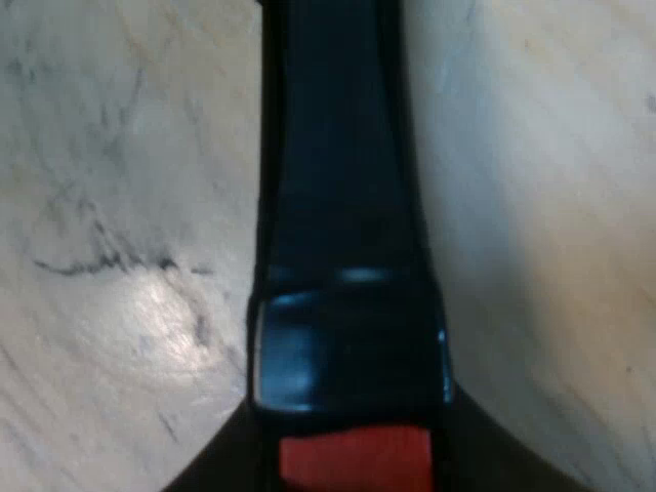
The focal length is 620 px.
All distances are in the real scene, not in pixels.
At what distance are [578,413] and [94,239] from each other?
10.7cm

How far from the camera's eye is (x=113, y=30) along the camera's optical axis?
5.61 inches

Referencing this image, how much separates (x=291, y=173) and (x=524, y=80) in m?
0.070

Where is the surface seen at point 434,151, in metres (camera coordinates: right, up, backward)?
(0.020, 0.022, -0.131)

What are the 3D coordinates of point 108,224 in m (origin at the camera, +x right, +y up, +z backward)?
(-0.050, 0.007, -0.138)

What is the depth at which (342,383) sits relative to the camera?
0.079 meters

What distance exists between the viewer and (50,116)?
0.467 ft

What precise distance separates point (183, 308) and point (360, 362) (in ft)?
0.216

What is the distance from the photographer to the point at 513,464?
0.075 m

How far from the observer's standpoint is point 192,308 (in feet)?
0.439

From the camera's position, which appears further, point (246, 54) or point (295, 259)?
point (246, 54)

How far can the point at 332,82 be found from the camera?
85 mm

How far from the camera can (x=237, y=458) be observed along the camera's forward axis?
0.251 feet

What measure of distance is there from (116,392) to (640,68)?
0.418ft

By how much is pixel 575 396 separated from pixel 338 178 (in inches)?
2.82

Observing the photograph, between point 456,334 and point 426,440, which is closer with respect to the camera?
point 426,440

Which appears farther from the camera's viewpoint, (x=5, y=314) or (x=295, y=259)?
(x=5, y=314)

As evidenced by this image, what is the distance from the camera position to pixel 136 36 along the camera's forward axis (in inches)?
5.58

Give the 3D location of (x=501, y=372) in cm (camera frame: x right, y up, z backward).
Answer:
(3.3, -2.3, -12.5)

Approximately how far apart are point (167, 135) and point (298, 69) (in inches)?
2.42

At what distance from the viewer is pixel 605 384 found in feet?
0.401
